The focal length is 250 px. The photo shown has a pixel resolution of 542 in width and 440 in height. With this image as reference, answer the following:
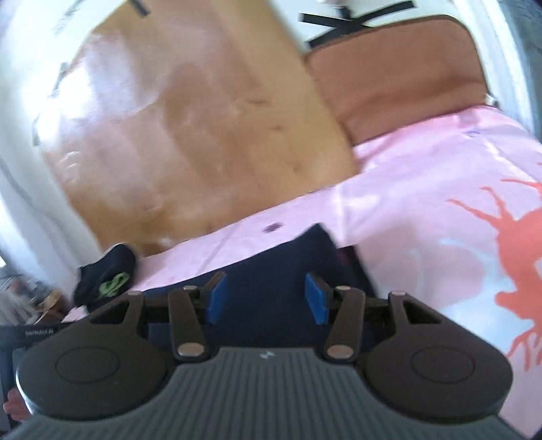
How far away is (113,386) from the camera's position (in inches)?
1.49

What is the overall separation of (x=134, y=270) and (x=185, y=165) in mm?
270

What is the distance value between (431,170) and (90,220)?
2.806 ft

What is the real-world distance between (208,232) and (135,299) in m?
0.49

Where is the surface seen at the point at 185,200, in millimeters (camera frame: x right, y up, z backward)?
(-176, 39, -538)

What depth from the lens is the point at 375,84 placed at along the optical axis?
1.110ft

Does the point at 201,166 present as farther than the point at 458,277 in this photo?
Yes

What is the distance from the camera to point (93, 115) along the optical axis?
46.3 centimetres

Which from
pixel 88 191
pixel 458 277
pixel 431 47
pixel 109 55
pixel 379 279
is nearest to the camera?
pixel 458 277

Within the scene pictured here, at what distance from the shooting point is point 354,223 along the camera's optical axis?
0.29m

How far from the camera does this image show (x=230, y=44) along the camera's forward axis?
1.170 ft

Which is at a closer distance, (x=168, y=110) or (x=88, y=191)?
(x=168, y=110)

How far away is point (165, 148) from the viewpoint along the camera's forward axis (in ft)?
1.58

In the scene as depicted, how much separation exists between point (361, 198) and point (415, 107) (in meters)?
0.20

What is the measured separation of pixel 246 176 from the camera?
1.568 feet

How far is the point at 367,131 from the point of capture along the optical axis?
1.249ft

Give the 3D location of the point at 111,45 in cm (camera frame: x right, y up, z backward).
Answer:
(-33.2, 37.5, -37.0)

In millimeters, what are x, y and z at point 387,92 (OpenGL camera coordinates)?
(200, 207, -339)

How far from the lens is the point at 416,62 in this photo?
0.30m

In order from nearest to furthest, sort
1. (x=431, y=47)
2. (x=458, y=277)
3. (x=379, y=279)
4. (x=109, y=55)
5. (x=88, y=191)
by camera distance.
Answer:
(x=458, y=277), (x=379, y=279), (x=431, y=47), (x=109, y=55), (x=88, y=191)

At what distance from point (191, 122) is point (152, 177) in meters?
0.17

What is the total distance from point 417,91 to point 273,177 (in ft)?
1.01
